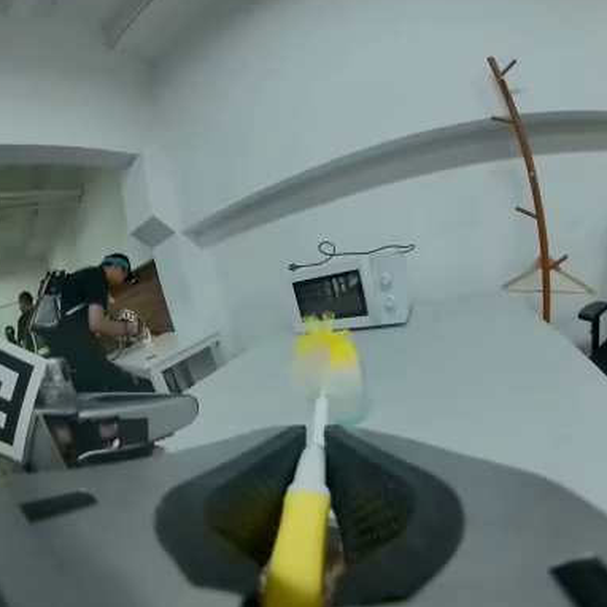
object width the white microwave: 243 mm
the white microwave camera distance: 773 mm
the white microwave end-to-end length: 403 mm
